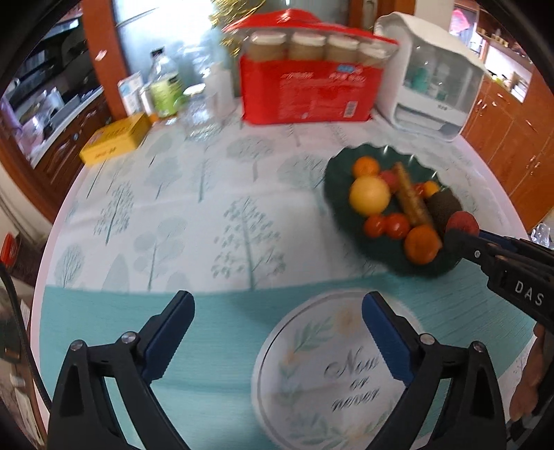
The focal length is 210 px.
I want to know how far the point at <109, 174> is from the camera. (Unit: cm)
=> 33.5 cm
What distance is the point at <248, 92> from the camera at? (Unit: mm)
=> 316 mm
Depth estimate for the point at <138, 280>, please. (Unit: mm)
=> 224 mm
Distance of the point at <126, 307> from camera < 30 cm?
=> Yes
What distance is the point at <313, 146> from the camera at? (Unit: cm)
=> 35.0 cm
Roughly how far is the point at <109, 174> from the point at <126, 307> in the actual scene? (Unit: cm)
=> 30.1 cm
